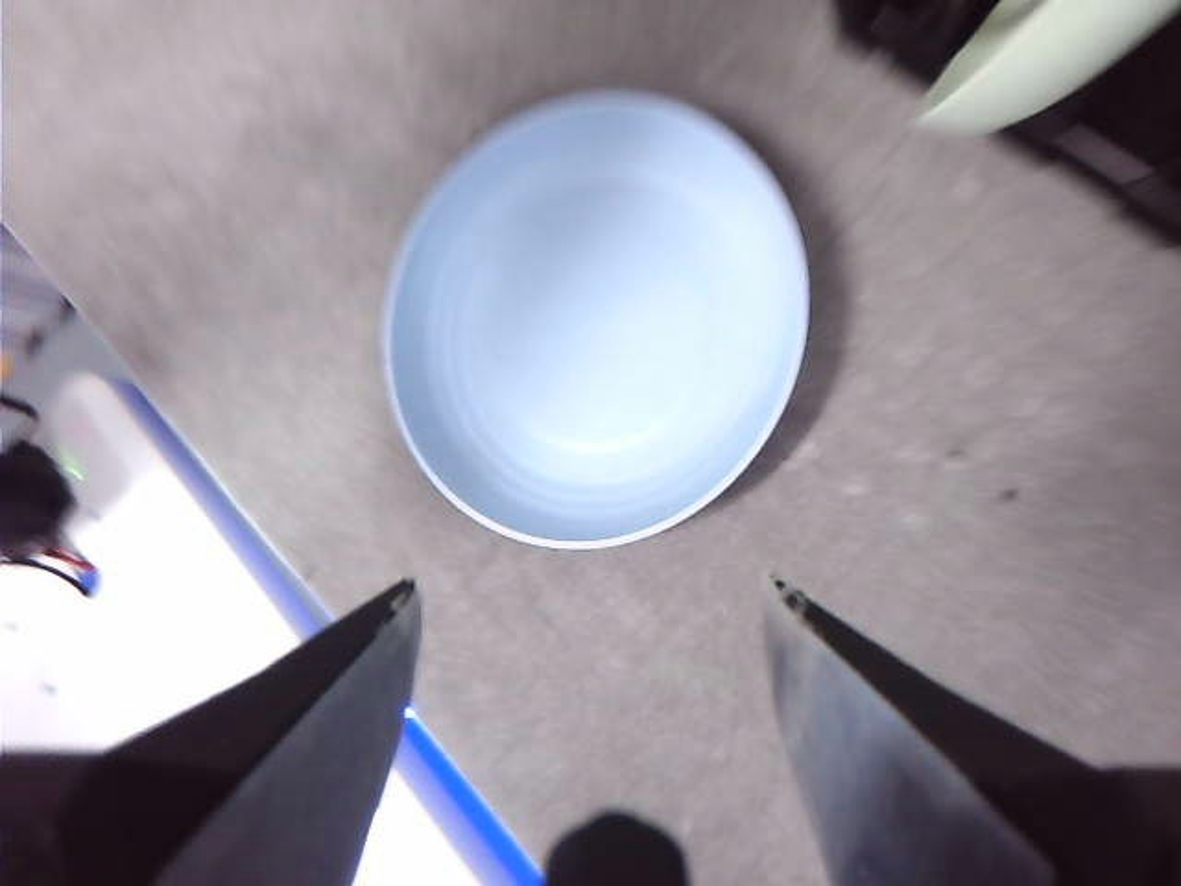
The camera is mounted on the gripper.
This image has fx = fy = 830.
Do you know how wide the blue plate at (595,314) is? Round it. 0.20 m
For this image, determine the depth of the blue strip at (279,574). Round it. 0.44 m
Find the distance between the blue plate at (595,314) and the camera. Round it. 0.38 m
